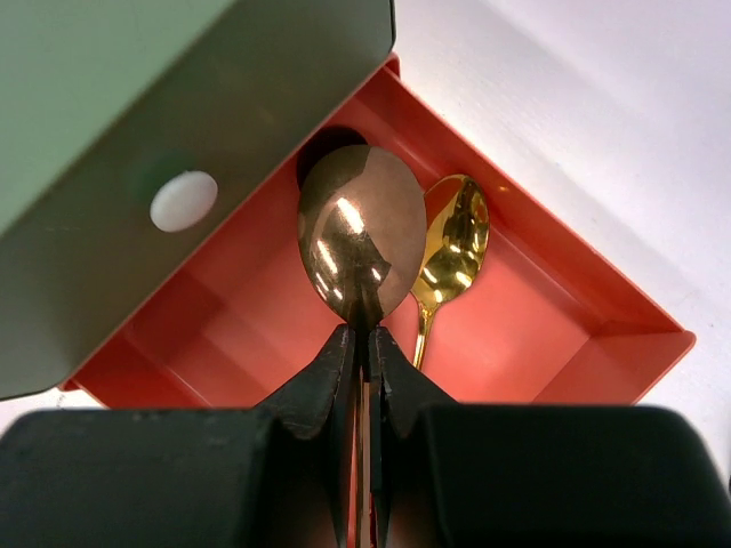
What's the camera depth reading for the orange-red drawer at (x=536, y=330)? No need to be exact. Say it as you would aloud. Answer: Two hundred forty-six millimetres
How far is the copper spoon at (x=363, y=233) from me, looking through this camera? No need to be exact. Say it as you would aloud. Answer: One hundred forty-two millimetres
Guess how far the gold spoon at (x=454, y=242) is from the lens. No need to be exact. Say it as you would aloud. Answer: Two hundred fifteen millimetres
Any idea how far the orange-red drawer at (x=536, y=330) is from pixel (x=691, y=194)? No need to be exact. Say it as you would aloud. Answer: One hundred fifty-two millimetres
Using depth, how far is the copper spoon at (x=363, y=233) from the gold spoon at (x=454, y=242)? No need to be exact. Say it as you would aloud. Answer: Eighty-five millimetres
closer one? pixel (x=366, y=65) / pixel (x=691, y=194) Answer: Pixel (x=366, y=65)
Nearer to camera: pixel (x=98, y=95), or pixel (x=331, y=40)? Answer: Pixel (x=98, y=95)
